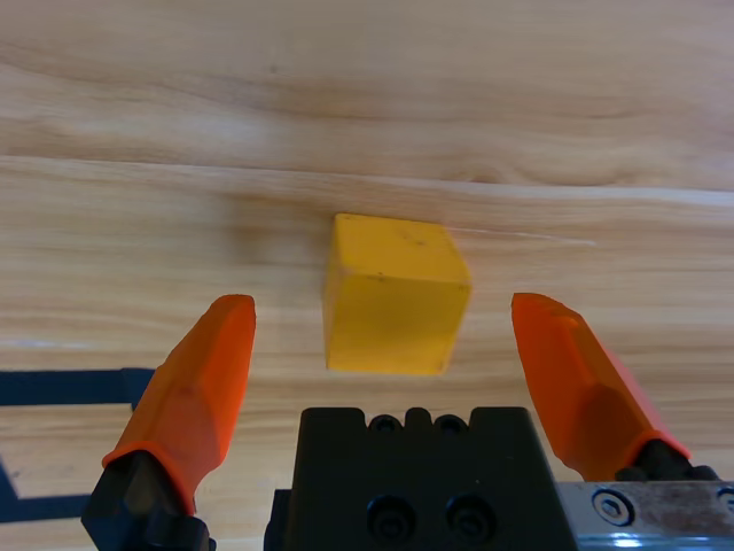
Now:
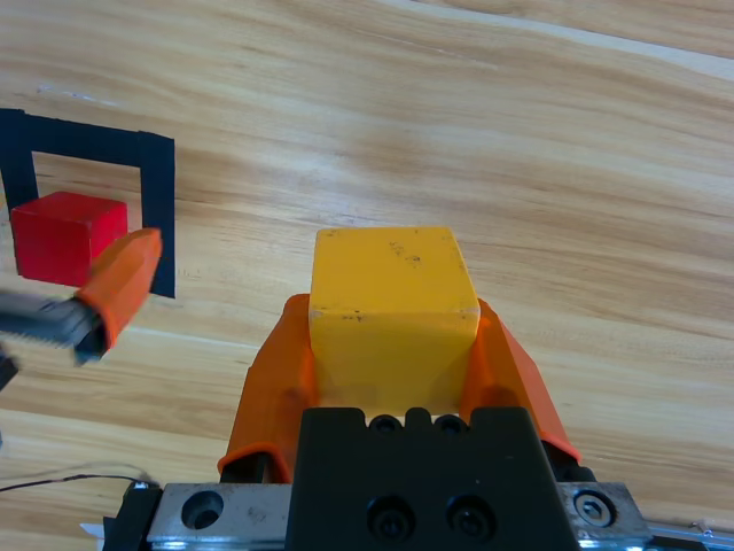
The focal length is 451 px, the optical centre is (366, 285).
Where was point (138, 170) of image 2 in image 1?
[127, 406]
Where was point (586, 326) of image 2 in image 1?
hidden
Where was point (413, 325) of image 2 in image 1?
moved
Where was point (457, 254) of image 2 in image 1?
moved
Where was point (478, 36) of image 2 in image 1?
[571, 212]
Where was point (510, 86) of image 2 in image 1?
[607, 260]
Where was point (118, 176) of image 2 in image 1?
[102, 415]
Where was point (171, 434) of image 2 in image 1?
out of view
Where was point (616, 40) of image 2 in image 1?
out of view
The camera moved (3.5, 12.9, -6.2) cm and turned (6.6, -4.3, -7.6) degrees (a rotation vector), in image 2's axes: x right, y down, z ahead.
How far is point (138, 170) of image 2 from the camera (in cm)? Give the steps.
In image 1: (127, 406)
Lens distortion: small
Without the rotation = (127, 406) rotated by (-6.6, 4.3, 7.6) degrees = (145, 427)
Shift in y = 427 - 170 = 257 px
Pixels from centre = 427 - 285 = 142 px
Depth = (focal length · move down - pixels from centre · move ahead) / shift = (451 · 12.9 - 142 · (-6.2)) / 257 = (5817.9 - (-880.4)) / 257 = 6698.3 / 257 = 26.1 cm
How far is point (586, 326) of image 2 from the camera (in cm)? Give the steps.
In image 1: hidden, so can't triangulate
Depth ≈ 29.9 cm
